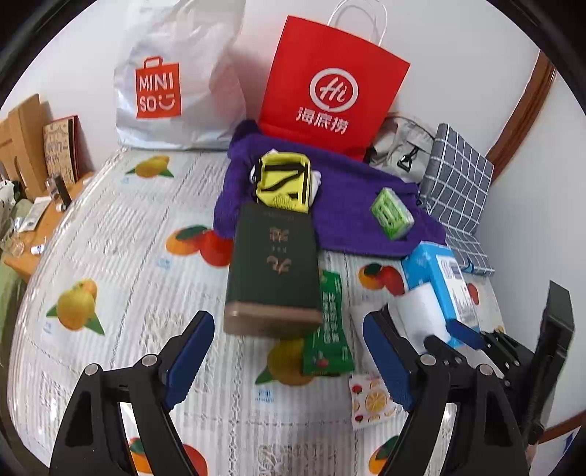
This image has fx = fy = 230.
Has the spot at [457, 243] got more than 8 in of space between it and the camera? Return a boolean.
true
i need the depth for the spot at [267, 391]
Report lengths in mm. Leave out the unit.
179
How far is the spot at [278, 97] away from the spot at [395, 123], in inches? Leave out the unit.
10
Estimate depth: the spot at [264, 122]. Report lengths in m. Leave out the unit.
0.37
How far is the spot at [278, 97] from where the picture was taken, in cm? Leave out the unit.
33
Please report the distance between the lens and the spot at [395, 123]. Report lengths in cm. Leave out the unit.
38
